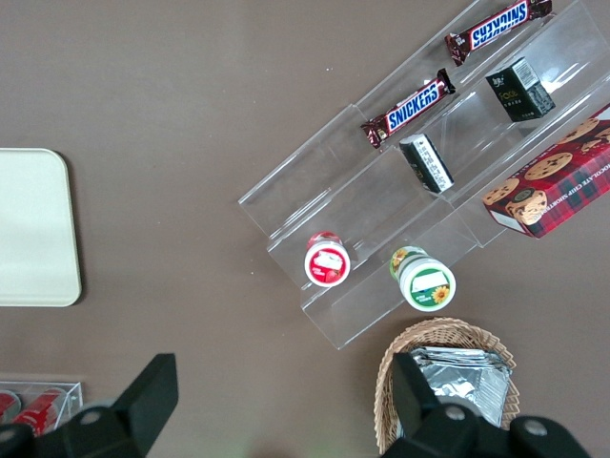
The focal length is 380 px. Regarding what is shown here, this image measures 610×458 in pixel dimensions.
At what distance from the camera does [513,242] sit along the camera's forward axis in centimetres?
61.4

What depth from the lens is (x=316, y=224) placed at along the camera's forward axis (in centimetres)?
59.4

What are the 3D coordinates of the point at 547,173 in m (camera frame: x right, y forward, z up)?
(0.233, 0.375, 0.052)

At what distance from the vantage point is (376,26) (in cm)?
54.9

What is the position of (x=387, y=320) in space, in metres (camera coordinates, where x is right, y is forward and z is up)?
(0.130, 0.642, -0.160)

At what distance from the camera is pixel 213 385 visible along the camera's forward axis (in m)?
0.66

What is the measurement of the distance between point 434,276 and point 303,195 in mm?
283

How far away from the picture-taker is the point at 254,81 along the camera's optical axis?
562mm

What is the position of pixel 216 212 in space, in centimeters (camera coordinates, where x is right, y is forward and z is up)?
(-15.0, 60.1, 2.2)

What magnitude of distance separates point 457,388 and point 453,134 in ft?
1.28

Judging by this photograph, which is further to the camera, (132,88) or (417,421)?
(132,88)

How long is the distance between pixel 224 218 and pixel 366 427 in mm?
443

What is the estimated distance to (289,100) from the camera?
56.8 cm

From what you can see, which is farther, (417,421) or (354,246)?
(354,246)

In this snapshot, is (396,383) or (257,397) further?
(257,397)

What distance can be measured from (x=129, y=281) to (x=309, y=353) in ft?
1.06

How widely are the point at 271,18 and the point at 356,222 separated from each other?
325 millimetres

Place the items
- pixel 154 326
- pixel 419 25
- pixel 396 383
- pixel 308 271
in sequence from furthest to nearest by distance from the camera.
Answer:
1. pixel 154 326
2. pixel 419 25
3. pixel 308 271
4. pixel 396 383

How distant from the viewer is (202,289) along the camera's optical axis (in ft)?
2.05

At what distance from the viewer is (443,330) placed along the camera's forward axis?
0.62m

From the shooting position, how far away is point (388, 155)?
57.5cm

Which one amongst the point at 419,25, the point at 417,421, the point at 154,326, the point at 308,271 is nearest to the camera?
the point at 417,421

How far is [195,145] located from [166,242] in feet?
0.54
